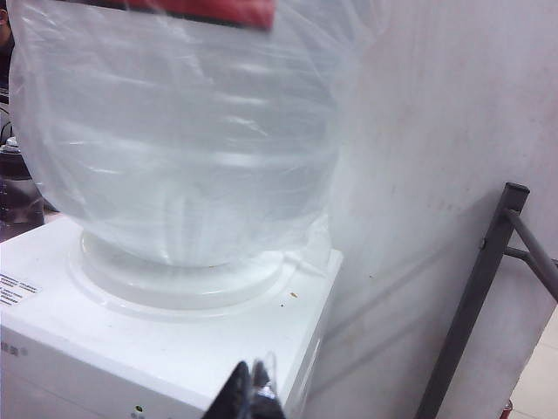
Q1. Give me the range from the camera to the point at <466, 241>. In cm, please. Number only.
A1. 46.1

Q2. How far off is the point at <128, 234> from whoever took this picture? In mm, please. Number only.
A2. 281

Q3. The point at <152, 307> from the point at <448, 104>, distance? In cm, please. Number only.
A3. 35.3

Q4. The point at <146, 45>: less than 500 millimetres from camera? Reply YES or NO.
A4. YES

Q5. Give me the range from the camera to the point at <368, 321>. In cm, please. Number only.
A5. 53.1

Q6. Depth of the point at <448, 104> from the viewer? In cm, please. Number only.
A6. 42.1

